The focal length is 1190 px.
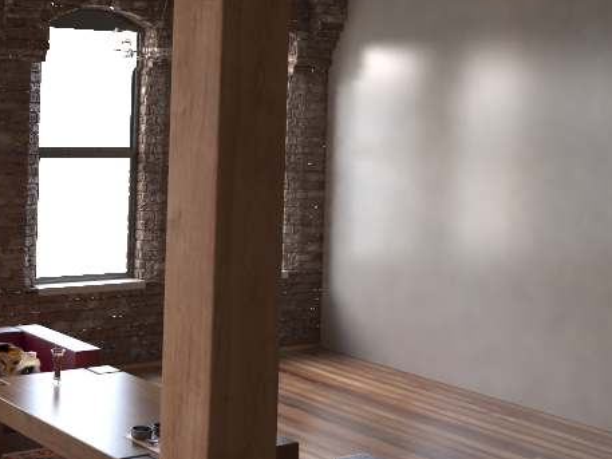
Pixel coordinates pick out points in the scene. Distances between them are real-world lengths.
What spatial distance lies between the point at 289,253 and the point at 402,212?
115 centimetres

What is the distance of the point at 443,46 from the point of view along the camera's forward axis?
945 cm

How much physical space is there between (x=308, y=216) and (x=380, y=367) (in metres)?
1.43

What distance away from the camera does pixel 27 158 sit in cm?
868

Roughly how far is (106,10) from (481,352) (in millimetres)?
3880

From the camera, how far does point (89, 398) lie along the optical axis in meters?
6.32

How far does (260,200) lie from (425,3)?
5.90 m

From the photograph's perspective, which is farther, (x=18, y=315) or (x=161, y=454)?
(x=18, y=315)

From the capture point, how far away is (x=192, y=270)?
4041 millimetres

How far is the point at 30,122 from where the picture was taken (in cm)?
867

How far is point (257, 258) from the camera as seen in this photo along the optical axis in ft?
13.3

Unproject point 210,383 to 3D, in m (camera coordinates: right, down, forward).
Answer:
(-0.32, 0.50, 3.99)

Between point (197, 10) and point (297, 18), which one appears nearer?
point (197, 10)

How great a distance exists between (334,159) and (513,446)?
334cm

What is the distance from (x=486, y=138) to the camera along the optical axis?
9.18 m

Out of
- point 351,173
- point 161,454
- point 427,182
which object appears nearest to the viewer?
point 161,454

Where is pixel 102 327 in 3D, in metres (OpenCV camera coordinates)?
(-1.58, 0.76, 9.28)

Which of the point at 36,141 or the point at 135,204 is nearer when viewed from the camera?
the point at 36,141

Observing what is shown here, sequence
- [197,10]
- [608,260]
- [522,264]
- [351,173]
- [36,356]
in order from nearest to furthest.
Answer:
[197,10] < [36,356] < [608,260] < [522,264] < [351,173]

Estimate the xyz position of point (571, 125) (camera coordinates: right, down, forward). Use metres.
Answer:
(1.85, -0.75, 8.60)

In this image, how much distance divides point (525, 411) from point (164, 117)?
3.47 m

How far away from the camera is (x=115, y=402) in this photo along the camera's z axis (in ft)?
20.6

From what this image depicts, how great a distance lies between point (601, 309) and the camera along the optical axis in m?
8.51
